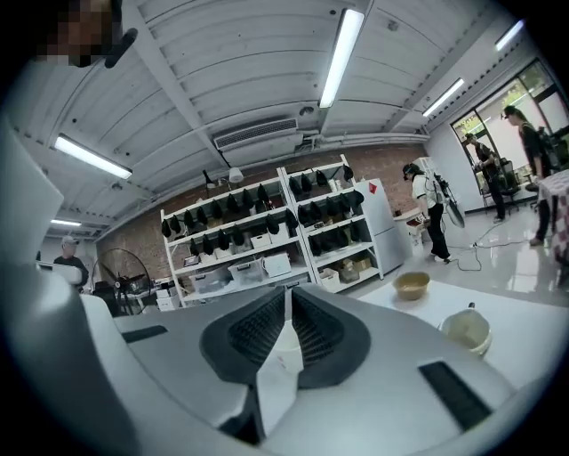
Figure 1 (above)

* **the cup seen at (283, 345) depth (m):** 0.32
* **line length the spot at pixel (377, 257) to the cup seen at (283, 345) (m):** 2.16
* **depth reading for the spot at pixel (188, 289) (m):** 2.35
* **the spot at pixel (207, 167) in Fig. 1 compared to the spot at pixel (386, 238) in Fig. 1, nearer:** spot at pixel (386, 238) in Fig. 1
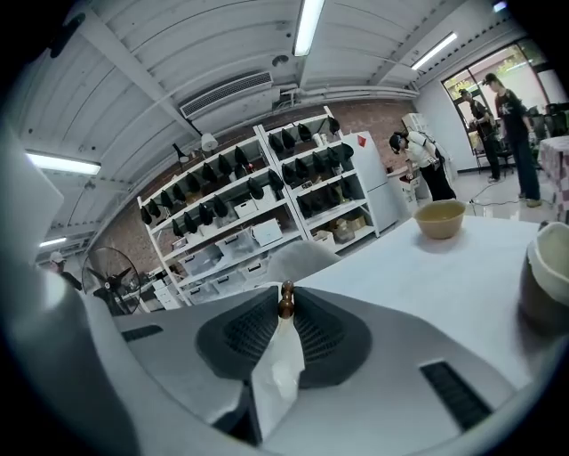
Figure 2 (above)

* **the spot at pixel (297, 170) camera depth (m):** 1.61
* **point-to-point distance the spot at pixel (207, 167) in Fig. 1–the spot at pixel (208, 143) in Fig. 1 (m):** 1.00
